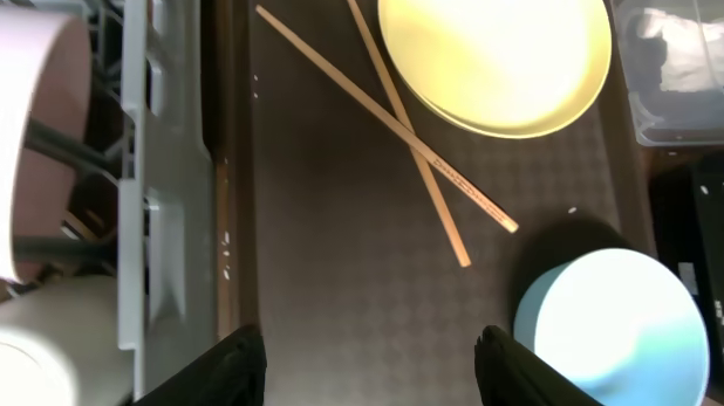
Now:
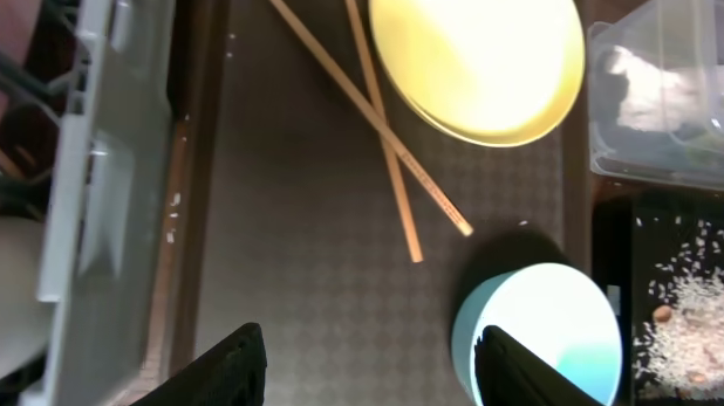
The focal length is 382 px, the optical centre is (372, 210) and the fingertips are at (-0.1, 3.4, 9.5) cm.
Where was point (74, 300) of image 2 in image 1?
[147, 344]
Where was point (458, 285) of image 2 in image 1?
[512, 284]
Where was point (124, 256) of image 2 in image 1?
[187, 298]
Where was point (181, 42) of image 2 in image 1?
[210, 93]
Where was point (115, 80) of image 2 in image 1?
[157, 140]
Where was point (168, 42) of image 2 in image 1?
[199, 96]
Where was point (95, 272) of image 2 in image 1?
[163, 316]
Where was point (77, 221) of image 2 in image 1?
[143, 271]
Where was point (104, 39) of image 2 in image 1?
[144, 107]
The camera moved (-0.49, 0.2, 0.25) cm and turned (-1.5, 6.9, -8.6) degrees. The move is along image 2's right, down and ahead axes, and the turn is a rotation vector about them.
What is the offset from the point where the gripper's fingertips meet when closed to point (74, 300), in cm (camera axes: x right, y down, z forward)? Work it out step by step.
In image 1: (147, 344)
Lens distortion: small, but the shift is too small to rely on once the turn is undone
Depth ≈ 13.2 cm
Right of the camera ≈ -10.5 cm
Down from the camera ≈ 3.2 cm
From the fingertips = (right, down, depth) - fingertips = (-10.5, 3.2, 13.2) - (-0.1, 3.4, 9.5) = (-10.4, -0.2, 3.7) cm
If I closed now, would that point be between the fingertips? no
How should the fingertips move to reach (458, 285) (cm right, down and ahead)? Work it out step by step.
In image 1: (512, 284)
Lens distortion: small
Corrected for the turn = (512, 284) rotated by (1.5, -6.9, 8.6) degrees = (450, 287)
Shift in x = 450 - 458 = -8 px, too small to triangulate
Depth ≈ 27.9 cm
Right of the camera = (x - centre x) × depth / focal length = (458 - 372) × 27.9 / 382 = 6.3 cm
Down from the camera = (y - centre y) × depth / focal length = (285 - 210) × 27.9 / 382 = 5.5 cm
From the fingertips = (right, down, depth) - fingertips = (6.3, 5.5, 27.9) - (-0.1, 3.4, 9.5) = (6.4, 2.1, 18.4) cm
If I closed now, would that point be between the fingertips? no
